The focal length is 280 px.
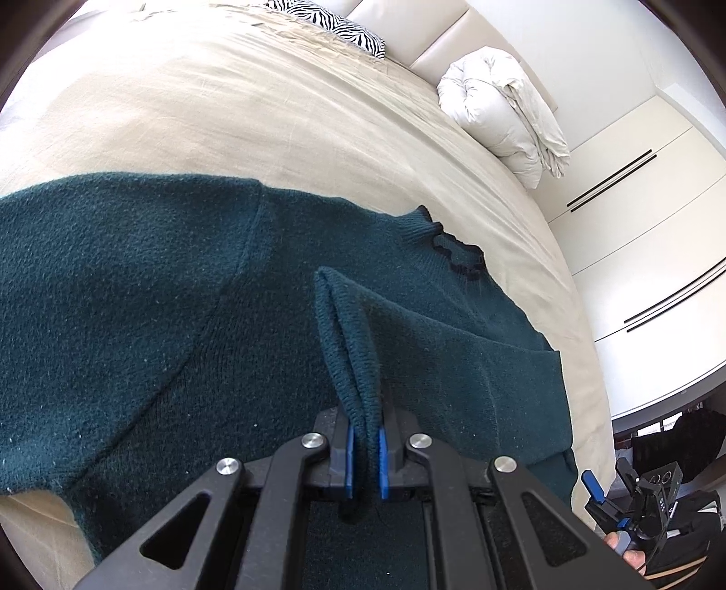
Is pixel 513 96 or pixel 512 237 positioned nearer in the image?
pixel 512 237

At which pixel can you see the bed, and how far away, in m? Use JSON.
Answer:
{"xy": [226, 113], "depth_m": 0.169}

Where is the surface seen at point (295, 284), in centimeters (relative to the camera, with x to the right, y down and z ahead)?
(-3.3, -1.6, 13.9)

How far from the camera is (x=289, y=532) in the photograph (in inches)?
1.74

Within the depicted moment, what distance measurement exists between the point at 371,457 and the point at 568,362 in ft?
1.822

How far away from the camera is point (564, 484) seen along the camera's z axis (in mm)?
256

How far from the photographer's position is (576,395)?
0.421 m

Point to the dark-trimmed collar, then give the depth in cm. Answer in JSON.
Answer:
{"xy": [454, 249], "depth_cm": 27.6}

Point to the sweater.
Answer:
(136, 295)

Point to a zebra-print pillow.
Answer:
(335, 22)

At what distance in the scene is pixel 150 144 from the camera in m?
0.117

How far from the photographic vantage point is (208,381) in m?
0.098

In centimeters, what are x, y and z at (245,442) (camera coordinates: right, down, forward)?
(-4.7, 5.2, 9.9)

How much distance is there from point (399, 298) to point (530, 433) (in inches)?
8.24

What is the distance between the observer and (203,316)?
0.338ft

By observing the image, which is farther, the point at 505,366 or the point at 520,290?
the point at 520,290

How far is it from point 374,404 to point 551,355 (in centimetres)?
37.4

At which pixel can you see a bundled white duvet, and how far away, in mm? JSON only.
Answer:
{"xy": [503, 109], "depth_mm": 789}

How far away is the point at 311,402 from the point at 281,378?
0.76 inches

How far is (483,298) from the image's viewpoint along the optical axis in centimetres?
29.1

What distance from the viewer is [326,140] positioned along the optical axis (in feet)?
0.765
